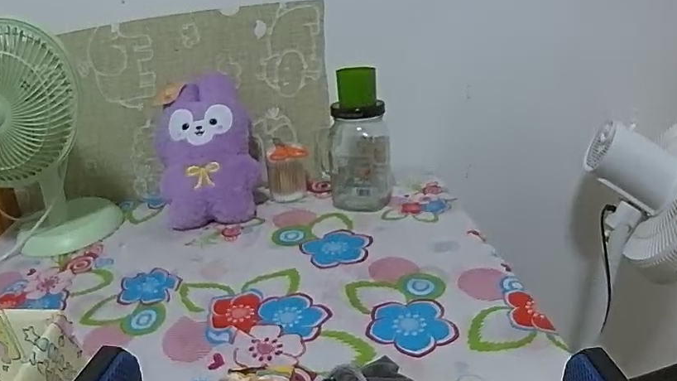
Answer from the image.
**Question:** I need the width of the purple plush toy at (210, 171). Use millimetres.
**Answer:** 123 mm

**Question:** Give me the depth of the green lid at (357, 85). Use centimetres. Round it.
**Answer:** 64 cm

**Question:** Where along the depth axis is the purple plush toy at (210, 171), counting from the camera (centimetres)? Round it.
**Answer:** 66 cm

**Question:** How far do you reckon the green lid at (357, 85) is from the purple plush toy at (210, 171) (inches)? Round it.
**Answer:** 9 in

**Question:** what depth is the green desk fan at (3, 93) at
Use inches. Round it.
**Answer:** 19 in

